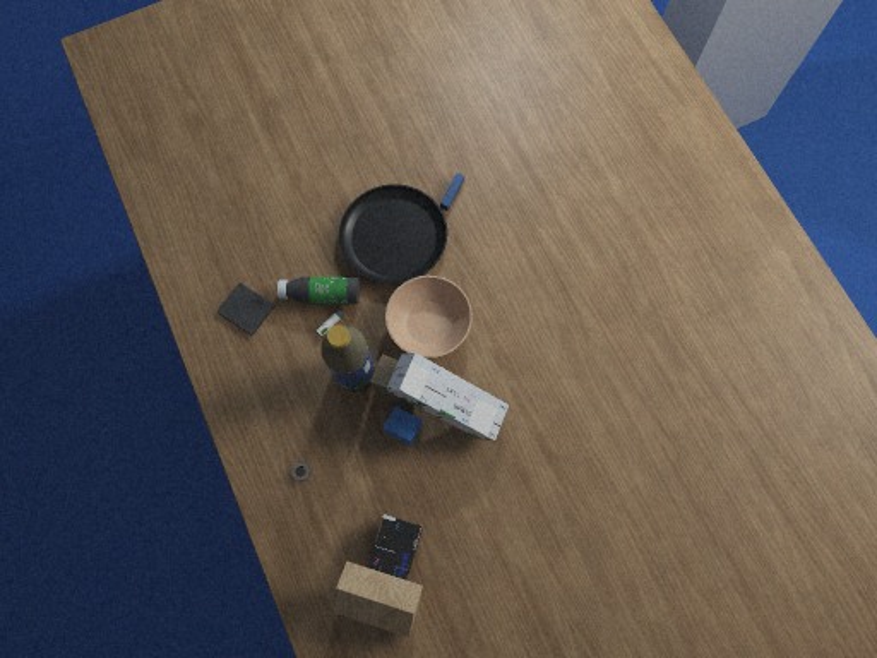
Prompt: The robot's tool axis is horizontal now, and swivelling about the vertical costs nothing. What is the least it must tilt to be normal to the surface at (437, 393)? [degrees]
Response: about 59°

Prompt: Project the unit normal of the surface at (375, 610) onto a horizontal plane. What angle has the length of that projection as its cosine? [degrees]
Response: about 27°

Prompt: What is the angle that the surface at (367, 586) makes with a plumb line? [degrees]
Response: about 65°

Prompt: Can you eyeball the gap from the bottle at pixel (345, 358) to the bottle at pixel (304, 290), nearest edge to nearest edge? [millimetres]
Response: about 75 mm

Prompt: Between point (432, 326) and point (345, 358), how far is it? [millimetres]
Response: about 217 mm

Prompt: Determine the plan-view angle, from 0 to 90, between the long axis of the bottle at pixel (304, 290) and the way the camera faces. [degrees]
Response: about 86°

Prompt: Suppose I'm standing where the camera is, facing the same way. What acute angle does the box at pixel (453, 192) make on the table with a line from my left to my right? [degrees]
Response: about 64°

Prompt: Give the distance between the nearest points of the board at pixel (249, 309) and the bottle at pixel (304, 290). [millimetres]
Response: about 14 mm

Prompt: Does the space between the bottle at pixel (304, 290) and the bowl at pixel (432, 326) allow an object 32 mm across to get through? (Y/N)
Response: Y

